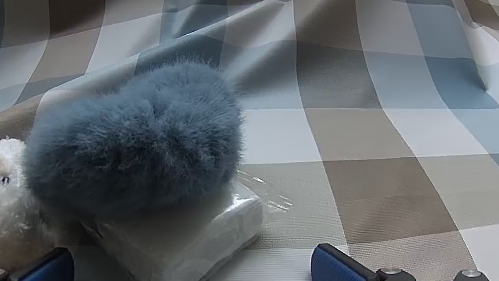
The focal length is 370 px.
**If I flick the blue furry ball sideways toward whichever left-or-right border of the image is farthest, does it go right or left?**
right

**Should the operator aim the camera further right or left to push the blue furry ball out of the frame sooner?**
right

